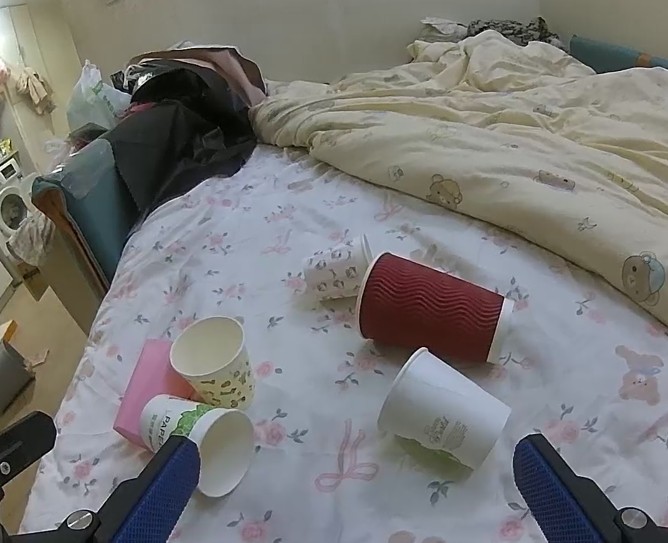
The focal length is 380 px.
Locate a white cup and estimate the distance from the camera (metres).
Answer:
(442,409), 0.235 metres

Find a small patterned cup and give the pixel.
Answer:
(336, 275)

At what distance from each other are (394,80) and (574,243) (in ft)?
3.161

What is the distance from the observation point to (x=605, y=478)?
198 mm

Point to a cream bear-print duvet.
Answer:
(590, 164)

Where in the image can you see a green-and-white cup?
[200,435]

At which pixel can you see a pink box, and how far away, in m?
(151, 389), 0.307 m

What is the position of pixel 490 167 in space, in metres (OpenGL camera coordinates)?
(0.204, 0.144, -0.468)

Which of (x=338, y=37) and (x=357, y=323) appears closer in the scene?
(x=357, y=323)

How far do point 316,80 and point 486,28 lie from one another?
2.362ft

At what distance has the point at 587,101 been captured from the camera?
0.651 m

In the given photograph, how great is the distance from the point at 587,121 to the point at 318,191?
1.782ft

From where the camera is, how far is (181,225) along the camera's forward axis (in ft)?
2.096

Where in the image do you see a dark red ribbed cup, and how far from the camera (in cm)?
(434,307), 31.3 cm

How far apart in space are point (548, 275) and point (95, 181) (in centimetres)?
69.9

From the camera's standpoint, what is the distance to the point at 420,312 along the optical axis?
31.5 centimetres

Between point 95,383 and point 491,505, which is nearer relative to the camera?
point 491,505

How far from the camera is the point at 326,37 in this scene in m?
1.357

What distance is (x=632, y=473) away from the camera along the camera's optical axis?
190mm

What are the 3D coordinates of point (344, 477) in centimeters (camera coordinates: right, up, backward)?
(0.7, -15.5, -26.1)

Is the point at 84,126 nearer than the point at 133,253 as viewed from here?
No

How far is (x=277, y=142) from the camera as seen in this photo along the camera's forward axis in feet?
3.049

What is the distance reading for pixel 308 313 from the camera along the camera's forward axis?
0.426m
